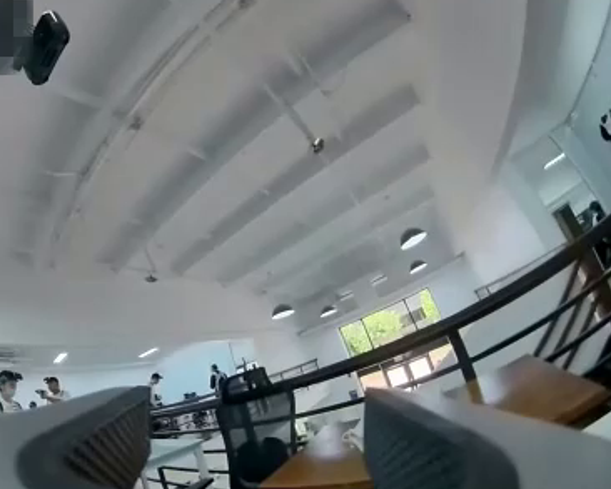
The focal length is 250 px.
Operator: How far away from the viewer does the spot at (389, 202) sit, in centimeters? Return JSON.
Robot: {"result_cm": 559}
Operator: How far away from the viewer does the spot at (324, 110) sit, in centimeters? Return JSON.
Robot: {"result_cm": 316}
Operator: How far away from the viewer does the spot at (34, 231) sit, in centimeters? Return JSON.
Robot: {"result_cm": 206}
Operator: How far away from the viewer does the spot at (172, 197) sit, in centimeters? Return JSON.
Robot: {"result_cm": 316}
